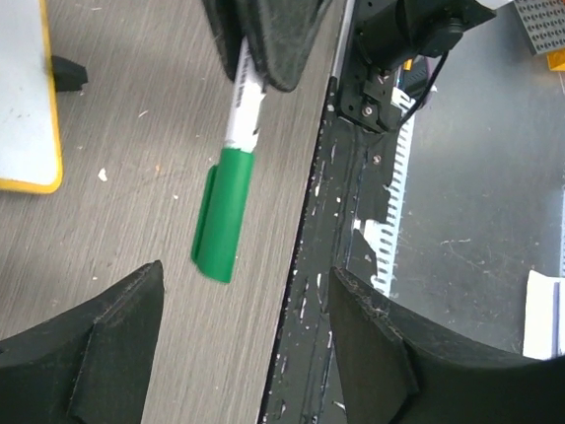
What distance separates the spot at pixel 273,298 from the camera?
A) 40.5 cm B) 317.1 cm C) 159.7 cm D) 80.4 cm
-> A) 40.5 cm
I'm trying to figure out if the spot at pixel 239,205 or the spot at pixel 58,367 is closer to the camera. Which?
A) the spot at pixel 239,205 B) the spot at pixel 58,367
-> B) the spot at pixel 58,367
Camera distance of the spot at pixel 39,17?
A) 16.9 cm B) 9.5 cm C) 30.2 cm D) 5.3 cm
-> C) 30.2 cm
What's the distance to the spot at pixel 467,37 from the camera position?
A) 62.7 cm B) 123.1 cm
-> A) 62.7 cm
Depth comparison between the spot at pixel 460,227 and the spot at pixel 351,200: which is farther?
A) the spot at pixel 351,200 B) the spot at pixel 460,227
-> B) the spot at pixel 460,227
